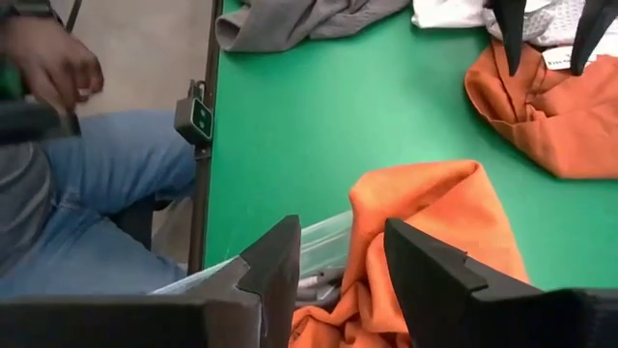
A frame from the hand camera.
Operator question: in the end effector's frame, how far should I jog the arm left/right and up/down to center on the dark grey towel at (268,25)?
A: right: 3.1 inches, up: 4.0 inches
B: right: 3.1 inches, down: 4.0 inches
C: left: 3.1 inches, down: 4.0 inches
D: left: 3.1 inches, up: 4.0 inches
D
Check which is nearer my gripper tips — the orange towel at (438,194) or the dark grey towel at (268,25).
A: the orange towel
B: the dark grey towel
A
